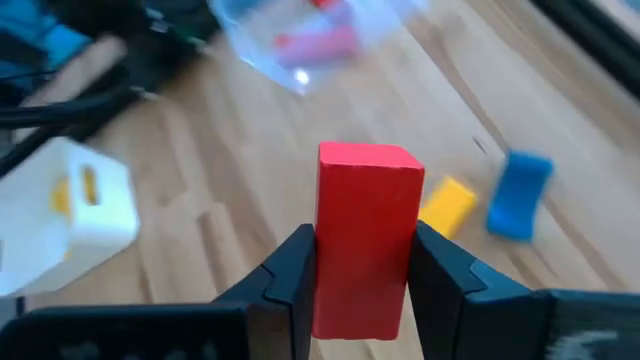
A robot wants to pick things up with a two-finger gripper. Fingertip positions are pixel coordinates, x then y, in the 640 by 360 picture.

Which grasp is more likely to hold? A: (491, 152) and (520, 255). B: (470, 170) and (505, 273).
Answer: A

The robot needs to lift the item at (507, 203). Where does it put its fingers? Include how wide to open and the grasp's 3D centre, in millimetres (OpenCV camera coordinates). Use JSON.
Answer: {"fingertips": [[511, 149], [517, 253]], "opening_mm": 84, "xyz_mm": [149, 15, 255]}

